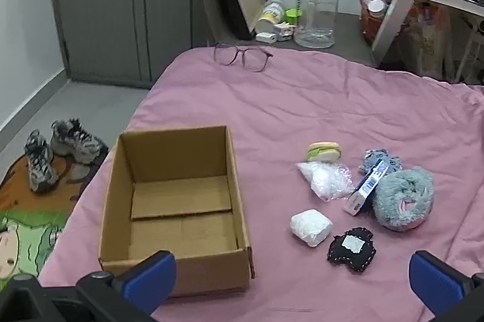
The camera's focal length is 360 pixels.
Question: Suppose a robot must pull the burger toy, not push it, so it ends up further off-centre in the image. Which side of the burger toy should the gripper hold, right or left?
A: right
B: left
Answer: A

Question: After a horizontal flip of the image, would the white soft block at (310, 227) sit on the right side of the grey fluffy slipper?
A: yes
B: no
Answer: A

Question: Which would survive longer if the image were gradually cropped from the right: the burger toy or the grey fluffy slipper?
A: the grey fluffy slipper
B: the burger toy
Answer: B

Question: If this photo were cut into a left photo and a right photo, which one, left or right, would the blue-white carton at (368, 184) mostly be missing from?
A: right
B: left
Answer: B

